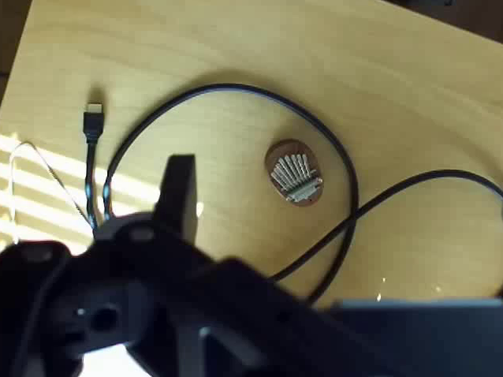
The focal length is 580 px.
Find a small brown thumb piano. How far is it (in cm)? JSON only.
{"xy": [295, 173], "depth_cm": 56.7}
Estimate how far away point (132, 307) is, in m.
0.114
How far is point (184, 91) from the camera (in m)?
0.581
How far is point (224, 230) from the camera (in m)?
0.598
